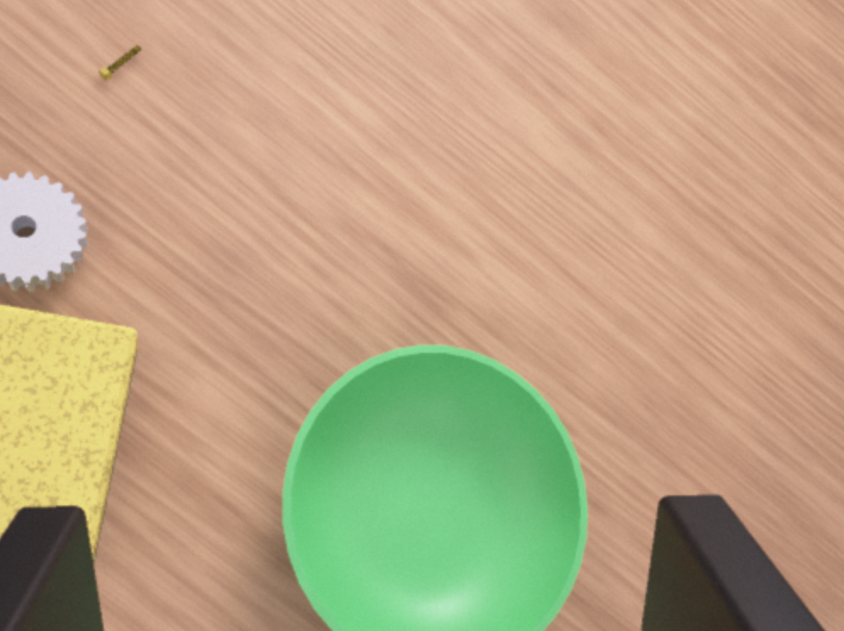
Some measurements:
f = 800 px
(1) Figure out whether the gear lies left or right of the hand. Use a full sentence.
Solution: From the hand's current position, the gear is to the left.
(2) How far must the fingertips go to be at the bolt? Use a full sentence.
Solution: From the end effector fingertips to the bolt it is 293 millimetres.
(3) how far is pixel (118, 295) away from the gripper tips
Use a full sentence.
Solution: Measured from the fingertips, pixel (118, 295) is 243 millimetres away.
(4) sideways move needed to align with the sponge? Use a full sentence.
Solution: The arm's lateral step to align the jaws with the sponge is 112 millimetres to the left.
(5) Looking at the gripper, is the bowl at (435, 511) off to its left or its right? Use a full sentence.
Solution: To grasp the bowl, the jaws have to slide right.
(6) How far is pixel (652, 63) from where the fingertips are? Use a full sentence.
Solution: From the end effector fingertips to pixel (652, 63) it is 385 millimetres.
